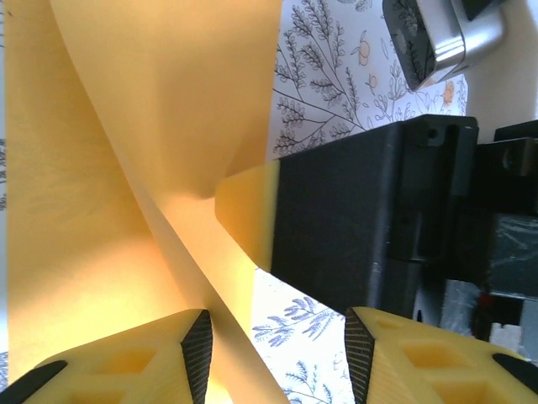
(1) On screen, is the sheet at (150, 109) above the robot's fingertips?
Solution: Yes.
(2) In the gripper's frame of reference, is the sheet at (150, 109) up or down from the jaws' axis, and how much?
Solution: Up 5.1 centimetres.
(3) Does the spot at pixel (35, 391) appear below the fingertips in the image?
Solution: Yes.
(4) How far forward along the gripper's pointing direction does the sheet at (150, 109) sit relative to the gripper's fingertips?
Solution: About 4.9 centimetres.
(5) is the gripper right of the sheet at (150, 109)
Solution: Yes.
